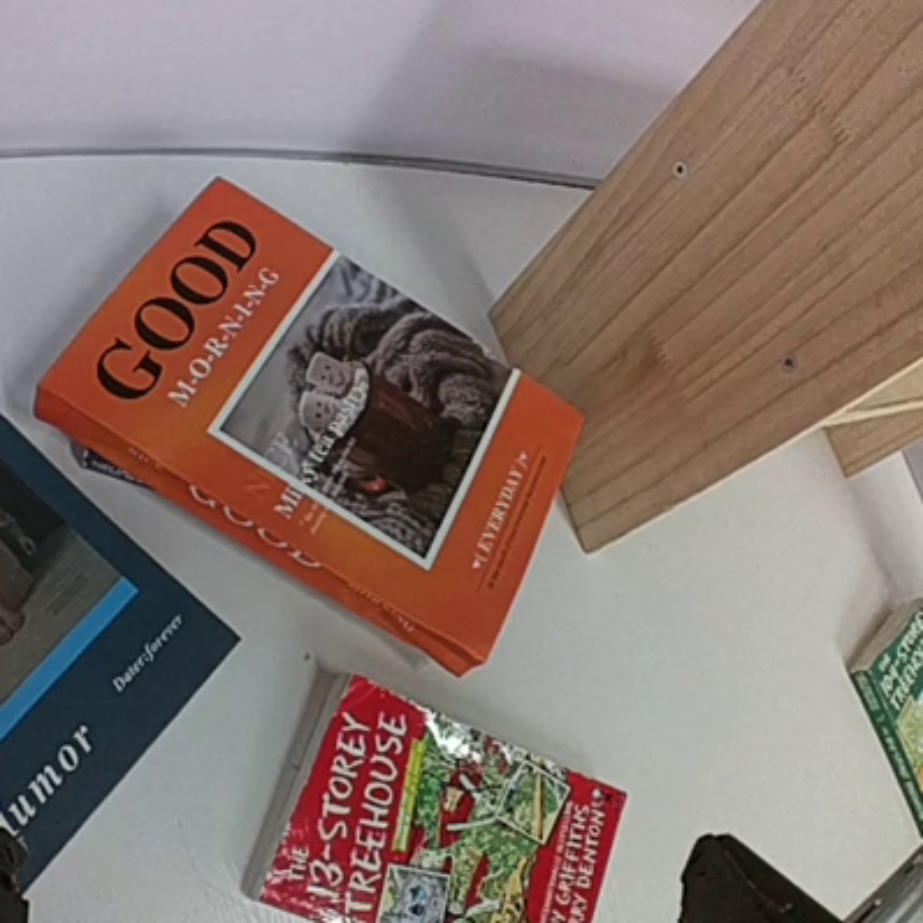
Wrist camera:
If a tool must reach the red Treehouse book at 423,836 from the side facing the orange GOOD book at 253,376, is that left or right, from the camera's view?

left

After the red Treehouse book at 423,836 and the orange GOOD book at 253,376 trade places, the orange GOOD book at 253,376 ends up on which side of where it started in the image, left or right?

right

